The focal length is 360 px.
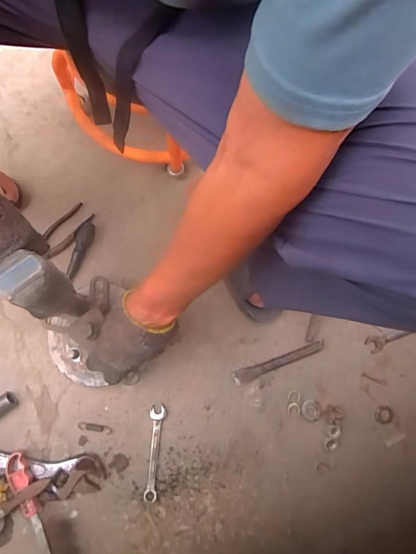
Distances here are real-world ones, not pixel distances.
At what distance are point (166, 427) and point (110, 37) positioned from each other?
549mm

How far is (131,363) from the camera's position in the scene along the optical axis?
477 mm

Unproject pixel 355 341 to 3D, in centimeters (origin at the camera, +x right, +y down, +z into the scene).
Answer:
(26.3, 11.5, 63.3)

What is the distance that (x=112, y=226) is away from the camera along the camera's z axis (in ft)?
2.18

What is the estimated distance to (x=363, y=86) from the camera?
0.20m

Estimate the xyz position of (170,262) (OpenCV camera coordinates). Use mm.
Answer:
(-36, -14, 349)

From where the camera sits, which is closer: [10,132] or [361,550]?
[361,550]

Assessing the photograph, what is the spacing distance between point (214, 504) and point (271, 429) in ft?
0.48

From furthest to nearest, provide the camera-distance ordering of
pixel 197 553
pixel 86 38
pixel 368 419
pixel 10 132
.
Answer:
pixel 10 132 → pixel 368 419 → pixel 197 553 → pixel 86 38

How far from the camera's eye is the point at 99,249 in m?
0.65

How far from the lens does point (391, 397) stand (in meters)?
0.62

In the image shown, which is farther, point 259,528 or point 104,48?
point 259,528

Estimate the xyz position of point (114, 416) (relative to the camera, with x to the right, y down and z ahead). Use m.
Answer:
(-0.156, 0.232, 0.592)

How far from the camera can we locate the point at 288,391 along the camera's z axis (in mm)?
611

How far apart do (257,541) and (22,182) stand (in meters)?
0.74

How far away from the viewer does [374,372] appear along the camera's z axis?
620 millimetres

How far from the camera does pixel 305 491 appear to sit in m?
0.58

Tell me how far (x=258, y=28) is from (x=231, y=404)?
1.780 ft

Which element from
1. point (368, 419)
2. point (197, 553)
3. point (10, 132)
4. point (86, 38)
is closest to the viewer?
point (86, 38)

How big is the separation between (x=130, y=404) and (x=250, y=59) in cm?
54.3

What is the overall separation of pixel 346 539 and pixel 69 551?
43.3 cm

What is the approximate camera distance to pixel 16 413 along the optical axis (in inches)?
23.13

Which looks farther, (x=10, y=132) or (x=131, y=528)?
(x=10, y=132)
